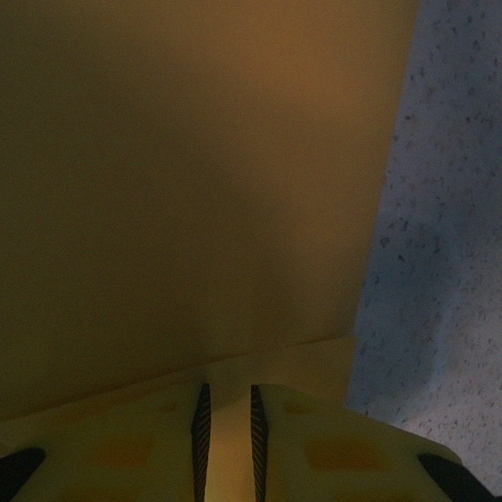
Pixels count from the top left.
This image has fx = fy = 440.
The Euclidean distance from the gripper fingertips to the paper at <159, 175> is 2.0 inches.
